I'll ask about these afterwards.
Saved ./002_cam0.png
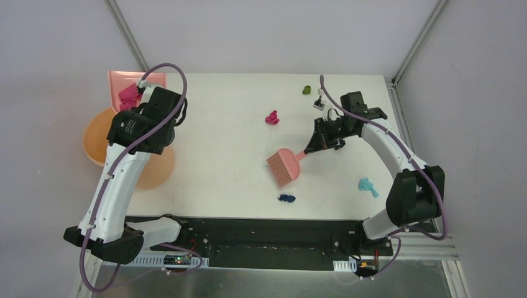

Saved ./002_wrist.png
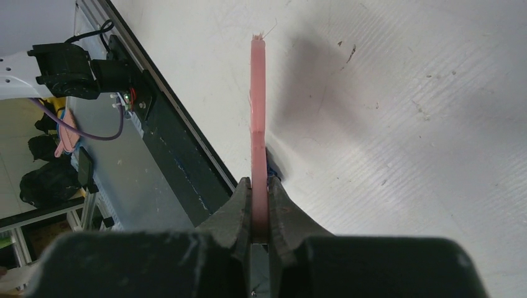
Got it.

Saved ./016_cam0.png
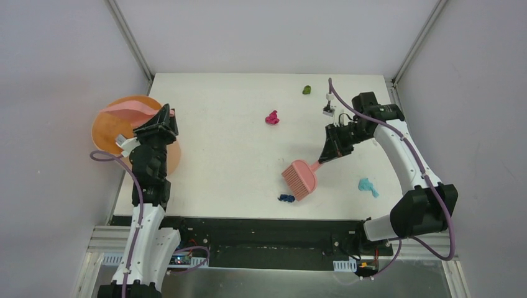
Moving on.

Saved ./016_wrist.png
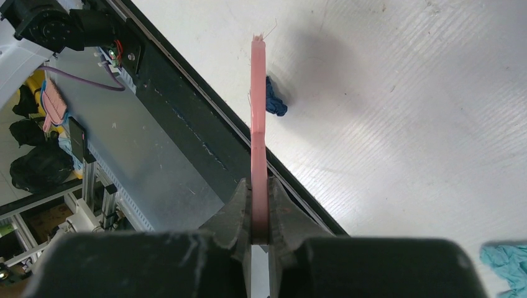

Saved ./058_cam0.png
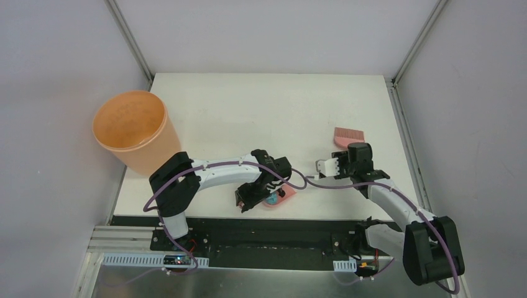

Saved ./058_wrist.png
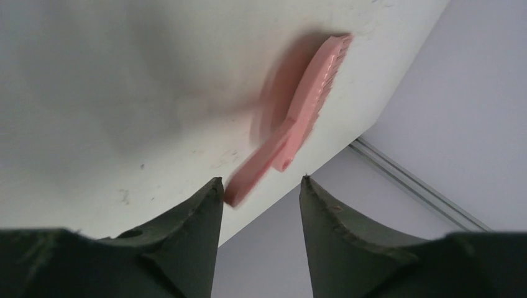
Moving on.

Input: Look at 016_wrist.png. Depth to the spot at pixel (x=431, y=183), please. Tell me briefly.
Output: Around 10.6 inches.
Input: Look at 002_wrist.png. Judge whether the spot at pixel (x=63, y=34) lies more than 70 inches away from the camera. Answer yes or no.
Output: no
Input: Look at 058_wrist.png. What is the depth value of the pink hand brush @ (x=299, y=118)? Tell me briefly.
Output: The depth is 8.4 inches.
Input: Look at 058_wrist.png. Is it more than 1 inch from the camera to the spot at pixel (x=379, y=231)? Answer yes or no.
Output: yes
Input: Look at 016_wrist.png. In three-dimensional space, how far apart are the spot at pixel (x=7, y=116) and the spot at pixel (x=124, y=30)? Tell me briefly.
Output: ~112.1 inches
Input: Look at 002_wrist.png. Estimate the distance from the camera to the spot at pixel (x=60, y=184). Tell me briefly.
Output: Around 89.6 inches.
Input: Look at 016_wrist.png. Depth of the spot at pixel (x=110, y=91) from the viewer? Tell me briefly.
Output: Estimated at 24.2 inches.
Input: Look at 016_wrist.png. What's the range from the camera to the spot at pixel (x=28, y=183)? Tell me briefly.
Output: It's about 85.5 inches away.
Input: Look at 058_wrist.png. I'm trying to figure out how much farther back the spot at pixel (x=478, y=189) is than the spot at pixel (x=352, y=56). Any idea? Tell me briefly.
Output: Looks like 7.3 inches.
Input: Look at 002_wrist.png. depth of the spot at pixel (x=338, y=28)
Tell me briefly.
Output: It's roughly 10.2 inches from the lens.
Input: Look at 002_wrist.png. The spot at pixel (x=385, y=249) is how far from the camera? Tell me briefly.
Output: About 1.3 inches.
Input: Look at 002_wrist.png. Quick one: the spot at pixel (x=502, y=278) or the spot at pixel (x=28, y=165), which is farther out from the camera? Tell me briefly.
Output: Farther: the spot at pixel (x=28, y=165)
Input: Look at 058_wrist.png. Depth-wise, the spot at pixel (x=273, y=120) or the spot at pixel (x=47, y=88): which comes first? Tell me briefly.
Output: I'd say the spot at pixel (x=47, y=88).
